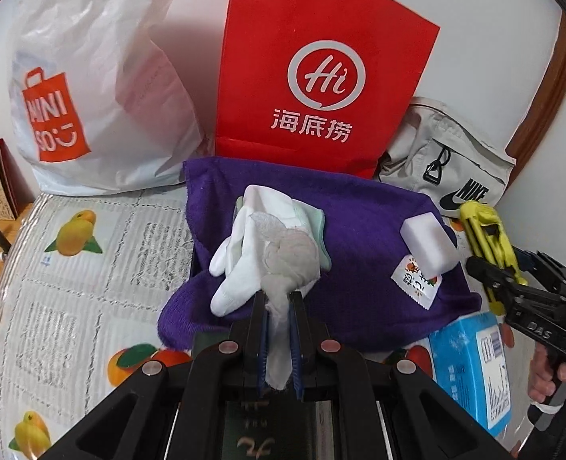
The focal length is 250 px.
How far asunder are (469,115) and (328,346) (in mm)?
578

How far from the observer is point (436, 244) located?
26.3 centimetres

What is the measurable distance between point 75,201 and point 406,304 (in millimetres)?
426

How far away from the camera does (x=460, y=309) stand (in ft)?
0.808

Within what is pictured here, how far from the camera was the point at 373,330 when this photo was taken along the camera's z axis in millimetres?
191

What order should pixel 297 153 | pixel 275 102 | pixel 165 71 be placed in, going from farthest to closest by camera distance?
pixel 297 153 > pixel 275 102 > pixel 165 71

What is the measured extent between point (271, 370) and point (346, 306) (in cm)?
15.4

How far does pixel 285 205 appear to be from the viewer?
0.222m

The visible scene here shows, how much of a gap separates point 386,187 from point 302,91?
0.593 feet

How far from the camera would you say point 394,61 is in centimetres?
20.4

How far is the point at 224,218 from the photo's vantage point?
0.261 metres

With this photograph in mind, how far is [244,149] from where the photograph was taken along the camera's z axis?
29.7 cm

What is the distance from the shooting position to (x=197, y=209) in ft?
0.738

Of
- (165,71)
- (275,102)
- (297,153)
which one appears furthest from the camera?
(297,153)

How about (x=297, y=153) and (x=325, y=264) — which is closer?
(x=325, y=264)

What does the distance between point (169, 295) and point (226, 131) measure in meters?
0.199

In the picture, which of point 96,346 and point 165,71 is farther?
point 165,71

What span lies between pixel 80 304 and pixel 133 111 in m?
0.186

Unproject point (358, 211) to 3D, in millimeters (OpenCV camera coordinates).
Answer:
(103, -25, 326)

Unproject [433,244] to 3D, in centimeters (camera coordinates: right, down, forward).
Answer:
(18.6, 1.6, 26.4)

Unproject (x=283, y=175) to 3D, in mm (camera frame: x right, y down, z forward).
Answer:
(0, -67, 297)

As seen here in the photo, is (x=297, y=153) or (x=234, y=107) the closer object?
(x=234, y=107)

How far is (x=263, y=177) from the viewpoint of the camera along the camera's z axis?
11.50 inches
